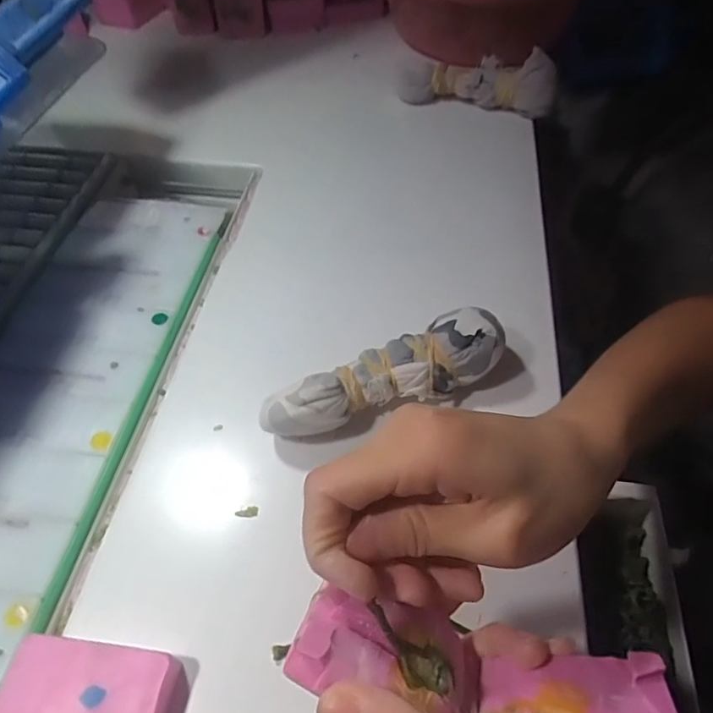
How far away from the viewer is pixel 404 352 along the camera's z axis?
320 millimetres

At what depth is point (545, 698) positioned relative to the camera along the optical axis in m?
0.186

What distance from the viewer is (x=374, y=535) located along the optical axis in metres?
0.173

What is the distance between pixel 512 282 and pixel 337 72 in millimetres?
349

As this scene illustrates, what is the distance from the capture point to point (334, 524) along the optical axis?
0.168 meters

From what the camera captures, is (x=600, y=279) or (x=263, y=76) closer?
(x=263, y=76)

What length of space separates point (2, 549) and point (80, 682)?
3.48 inches

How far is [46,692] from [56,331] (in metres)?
0.223

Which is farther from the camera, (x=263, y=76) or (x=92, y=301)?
(x=263, y=76)

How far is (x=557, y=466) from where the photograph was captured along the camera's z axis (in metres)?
0.173

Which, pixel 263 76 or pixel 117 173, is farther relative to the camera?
pixel 263 76

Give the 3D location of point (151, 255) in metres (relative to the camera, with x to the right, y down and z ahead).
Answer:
(-0.157, -0.077, 0.413)

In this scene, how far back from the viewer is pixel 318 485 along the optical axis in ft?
0.551

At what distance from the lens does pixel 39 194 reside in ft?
1.548

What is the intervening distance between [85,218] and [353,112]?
13.26 inches

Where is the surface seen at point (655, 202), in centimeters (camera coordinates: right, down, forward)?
(51.2, -26.2, 89.0)

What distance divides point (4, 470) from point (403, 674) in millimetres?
254

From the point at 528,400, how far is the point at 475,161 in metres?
0.361

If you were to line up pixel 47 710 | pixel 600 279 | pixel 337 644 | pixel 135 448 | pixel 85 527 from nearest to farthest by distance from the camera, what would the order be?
pixel 337 644 < pixel 47 710 < pixel 85 527 < pixel 135 448 < pixel 600 279

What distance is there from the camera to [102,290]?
392 millimetres

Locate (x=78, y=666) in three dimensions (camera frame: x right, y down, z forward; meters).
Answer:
(-0.123, 0.137, 0.235)

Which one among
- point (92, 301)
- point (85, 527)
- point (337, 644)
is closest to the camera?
point (337, 644)

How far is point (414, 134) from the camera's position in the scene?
1.988 ft
